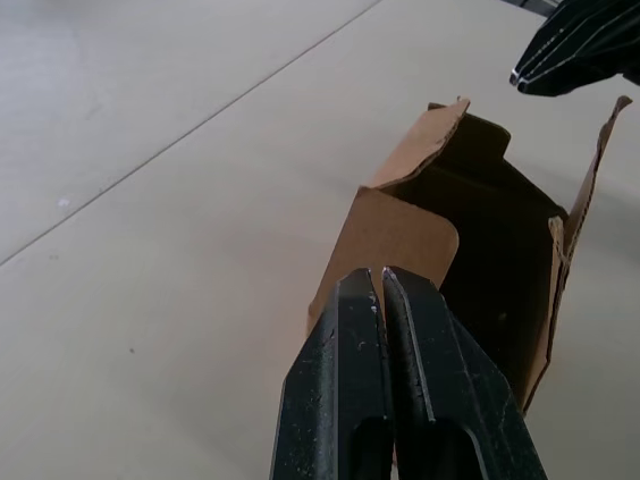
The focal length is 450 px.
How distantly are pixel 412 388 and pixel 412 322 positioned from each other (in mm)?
11

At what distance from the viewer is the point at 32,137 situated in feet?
0.885

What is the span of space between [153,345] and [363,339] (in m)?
0.146

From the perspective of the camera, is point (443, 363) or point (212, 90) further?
point (212, 90)

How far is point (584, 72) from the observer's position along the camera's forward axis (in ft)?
0.506

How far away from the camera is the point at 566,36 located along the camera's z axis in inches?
6.13

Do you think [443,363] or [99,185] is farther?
[99,185]

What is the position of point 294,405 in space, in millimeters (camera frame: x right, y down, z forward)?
(-3, 22, 60)

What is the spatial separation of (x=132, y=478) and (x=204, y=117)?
0.228m

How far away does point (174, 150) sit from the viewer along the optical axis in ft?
0.925

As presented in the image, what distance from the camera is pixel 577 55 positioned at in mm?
151

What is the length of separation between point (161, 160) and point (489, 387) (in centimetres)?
25.3

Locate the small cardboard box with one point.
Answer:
(471, 259)

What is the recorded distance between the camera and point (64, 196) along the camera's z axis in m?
0.242

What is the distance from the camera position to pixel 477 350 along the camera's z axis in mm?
65

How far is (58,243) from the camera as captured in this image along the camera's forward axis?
22.0 cm

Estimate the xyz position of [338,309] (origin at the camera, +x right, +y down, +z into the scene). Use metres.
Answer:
(0.003, 0.011, 0.073)
